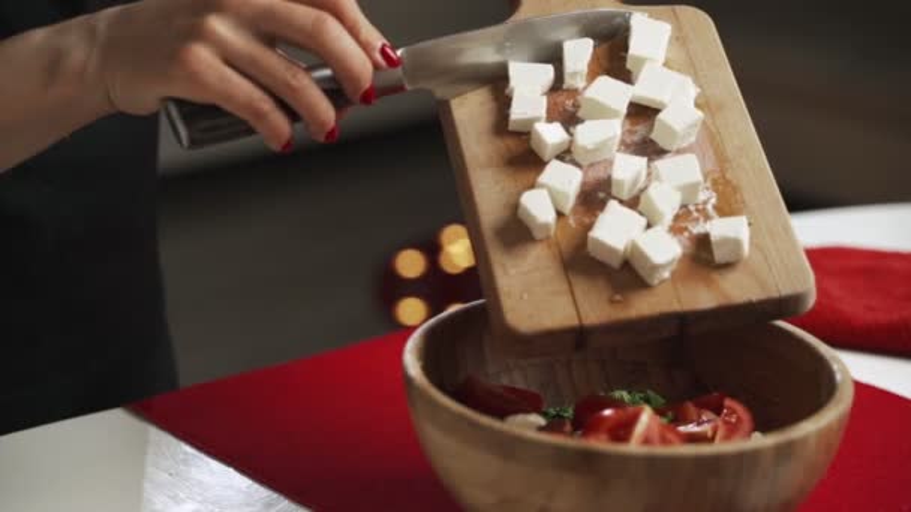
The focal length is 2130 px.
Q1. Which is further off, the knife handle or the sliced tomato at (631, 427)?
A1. The knife handle.

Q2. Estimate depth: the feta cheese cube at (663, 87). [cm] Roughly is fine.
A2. 117cm.

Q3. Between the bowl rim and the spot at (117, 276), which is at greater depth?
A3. The spot at (117, 276).

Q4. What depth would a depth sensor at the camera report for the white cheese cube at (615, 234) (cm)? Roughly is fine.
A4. 110cm.

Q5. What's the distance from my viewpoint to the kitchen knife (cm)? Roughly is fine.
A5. 117cm.

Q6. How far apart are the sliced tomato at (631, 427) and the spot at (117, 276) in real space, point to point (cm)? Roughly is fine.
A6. 57cm.

